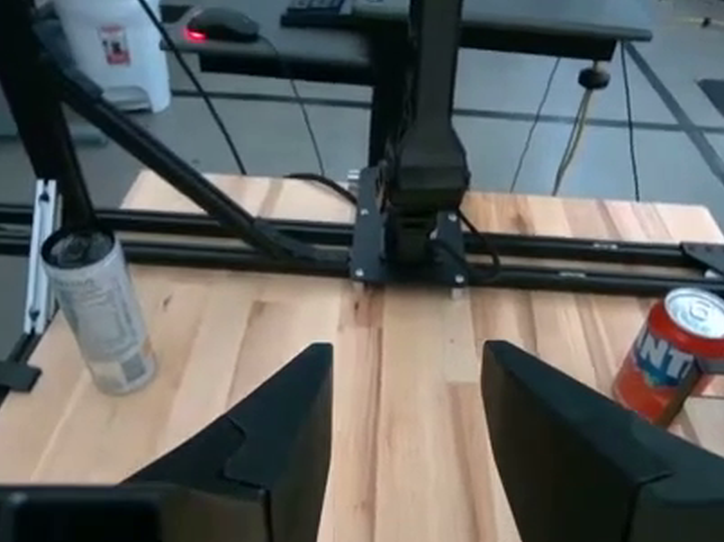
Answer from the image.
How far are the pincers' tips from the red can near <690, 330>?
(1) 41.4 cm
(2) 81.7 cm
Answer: 1
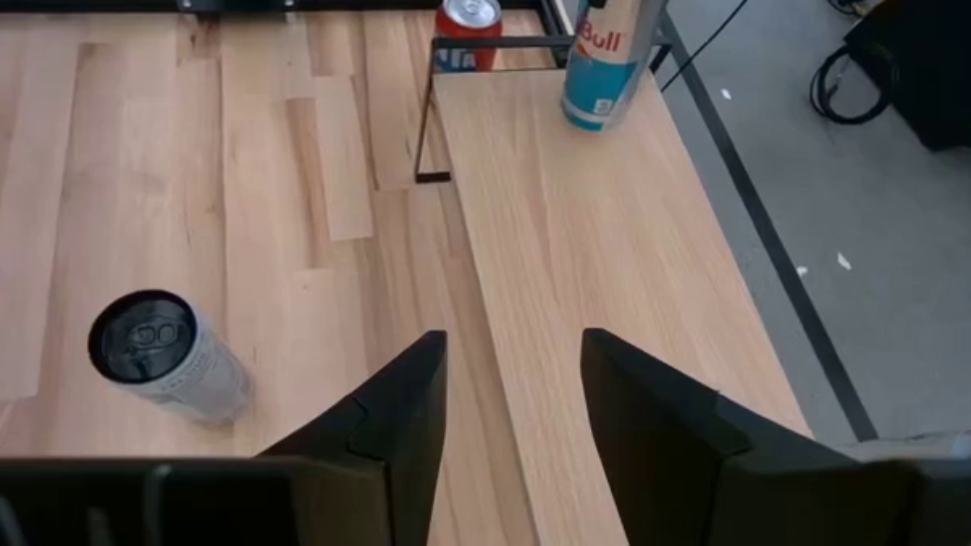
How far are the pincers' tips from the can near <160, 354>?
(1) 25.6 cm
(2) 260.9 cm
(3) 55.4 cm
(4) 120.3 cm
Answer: 1
